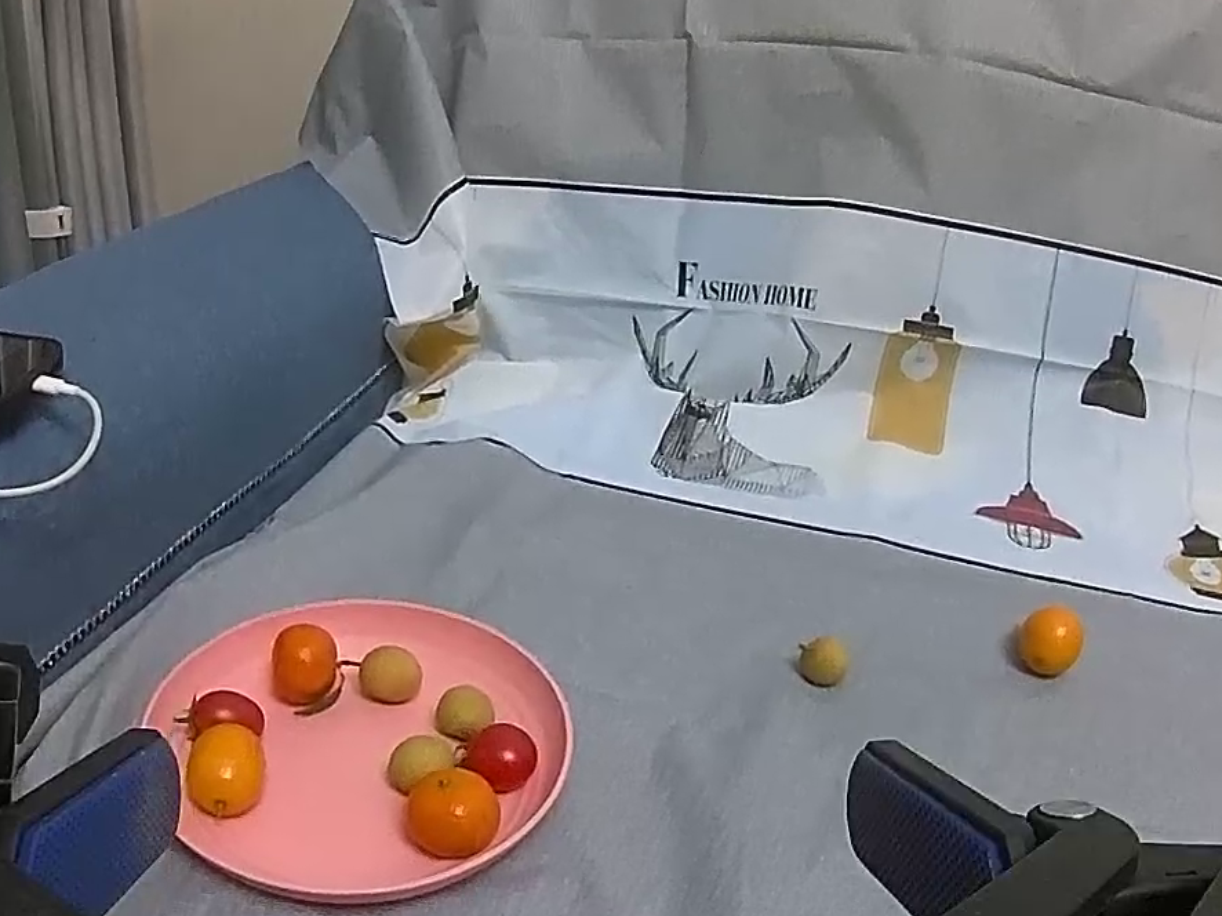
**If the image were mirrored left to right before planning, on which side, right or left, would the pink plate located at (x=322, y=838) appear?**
Right.

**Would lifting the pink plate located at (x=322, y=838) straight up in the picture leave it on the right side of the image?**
No.

